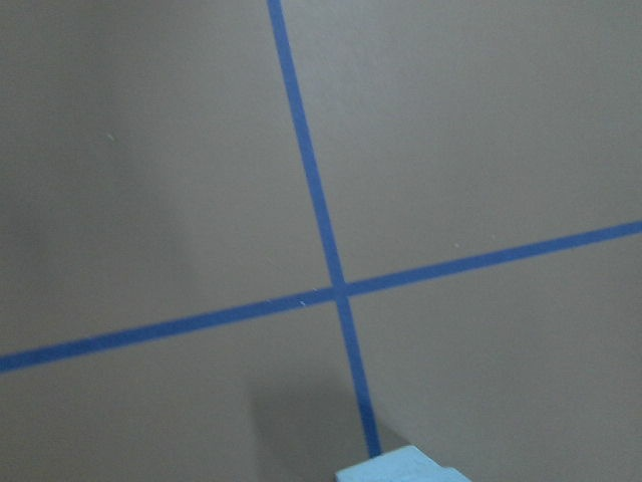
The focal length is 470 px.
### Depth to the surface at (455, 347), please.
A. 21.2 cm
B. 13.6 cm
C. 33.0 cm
C

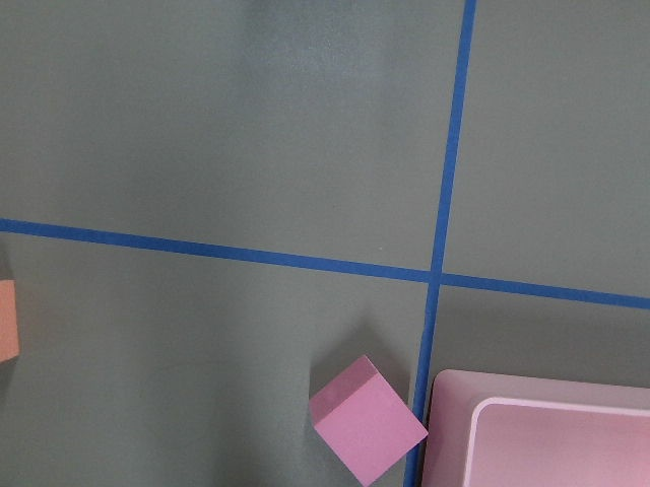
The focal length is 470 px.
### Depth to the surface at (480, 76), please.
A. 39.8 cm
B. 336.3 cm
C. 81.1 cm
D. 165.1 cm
A

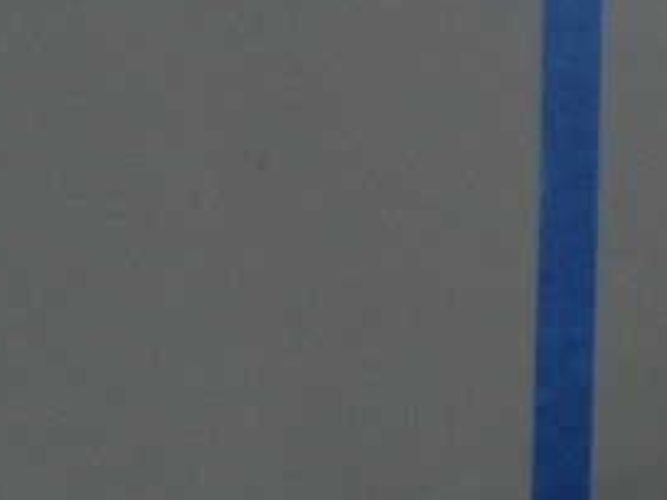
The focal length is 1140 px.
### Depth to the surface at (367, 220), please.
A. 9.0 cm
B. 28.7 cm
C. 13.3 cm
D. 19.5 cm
D

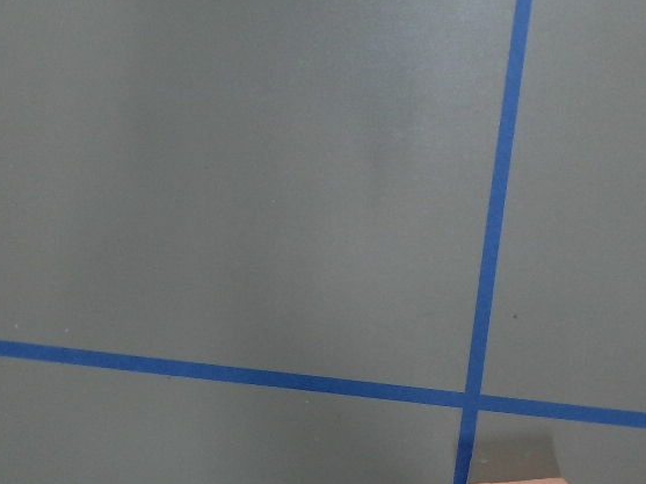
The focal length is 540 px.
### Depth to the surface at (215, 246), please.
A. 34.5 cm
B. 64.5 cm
A

